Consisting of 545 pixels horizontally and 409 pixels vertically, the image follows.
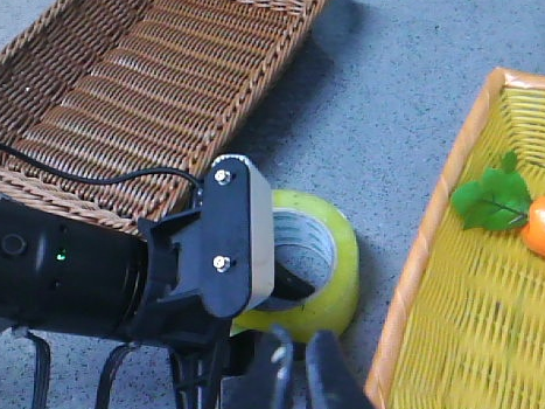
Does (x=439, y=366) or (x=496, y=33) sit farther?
(x=496, y=33)

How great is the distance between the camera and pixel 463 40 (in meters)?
0.545

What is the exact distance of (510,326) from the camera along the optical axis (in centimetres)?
37.2

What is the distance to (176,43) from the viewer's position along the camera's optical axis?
58.2 centimetres

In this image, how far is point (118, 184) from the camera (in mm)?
485

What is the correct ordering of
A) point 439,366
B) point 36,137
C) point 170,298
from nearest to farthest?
point 170,298
point 439,366
point 36,137

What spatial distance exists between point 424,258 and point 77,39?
0.404 meters

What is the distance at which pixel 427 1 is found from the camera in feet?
1.914

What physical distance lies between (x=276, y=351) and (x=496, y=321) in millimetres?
315

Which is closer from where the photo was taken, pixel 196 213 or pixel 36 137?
pixel 196 213

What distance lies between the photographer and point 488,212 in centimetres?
39.0

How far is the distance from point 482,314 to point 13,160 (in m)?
0.409

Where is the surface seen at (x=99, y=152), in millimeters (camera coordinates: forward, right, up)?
(511, -152, 45)

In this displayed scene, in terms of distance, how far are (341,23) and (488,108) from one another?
0.739ft

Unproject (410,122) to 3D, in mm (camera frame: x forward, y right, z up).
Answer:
(497, 120, 72)

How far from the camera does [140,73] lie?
0.564m

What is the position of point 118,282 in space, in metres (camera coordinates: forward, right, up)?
(0.264, -0.070, -0.036)

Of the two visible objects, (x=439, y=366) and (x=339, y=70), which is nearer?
(x=439, y=366)

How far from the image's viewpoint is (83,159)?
20.03 inches

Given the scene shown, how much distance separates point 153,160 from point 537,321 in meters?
0.324

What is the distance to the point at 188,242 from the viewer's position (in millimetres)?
269

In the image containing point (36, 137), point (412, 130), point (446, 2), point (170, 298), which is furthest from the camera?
point (446, 2)

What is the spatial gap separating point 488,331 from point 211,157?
228 mm
